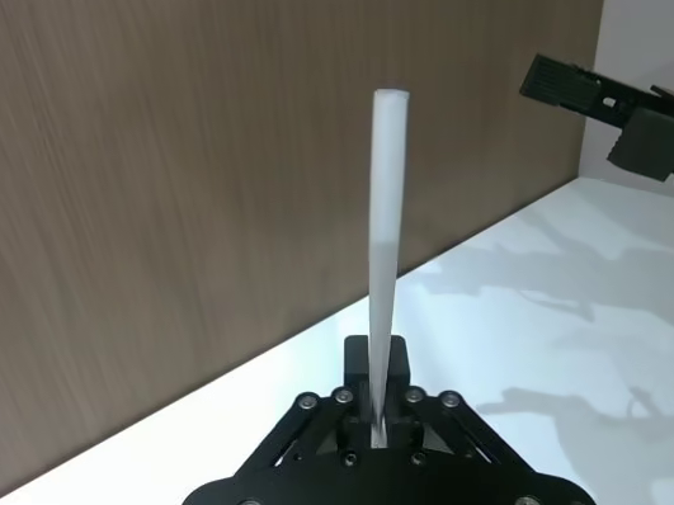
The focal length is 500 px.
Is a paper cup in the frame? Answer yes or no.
no

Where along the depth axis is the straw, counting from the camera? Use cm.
15.3

